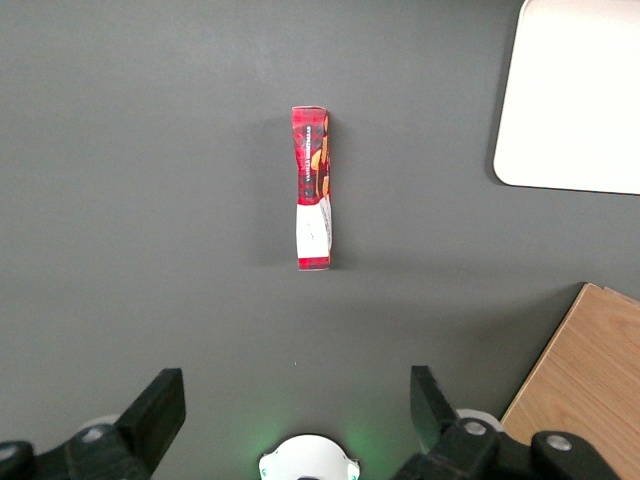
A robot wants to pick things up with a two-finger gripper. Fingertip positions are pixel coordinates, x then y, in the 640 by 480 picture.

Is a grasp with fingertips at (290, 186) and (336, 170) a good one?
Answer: Yes

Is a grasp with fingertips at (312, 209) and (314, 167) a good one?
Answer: No

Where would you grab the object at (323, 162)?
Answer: [[291, 189], [334, 188]]

